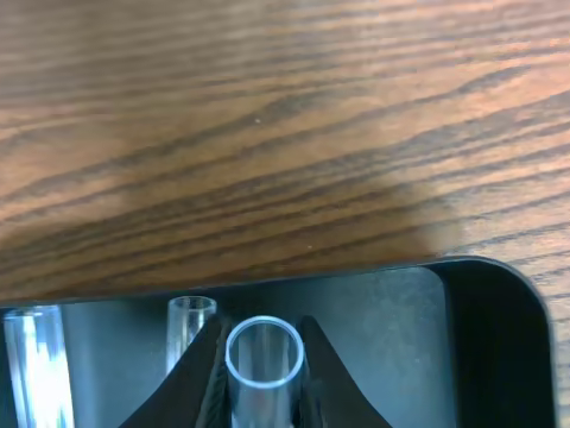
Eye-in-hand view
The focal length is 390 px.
- Point to a black tray, then give the depth in m.
- 485,310, 0.13 m
- Estimate how far from the lens the spot at 553,73 is. A rough figure will do.
- 0.14 m
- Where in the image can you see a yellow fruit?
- I don't see a yellow fruit.
- Find the distance between the spot at 45,258 and the camera. A rough figure will do.
- 0.15 m
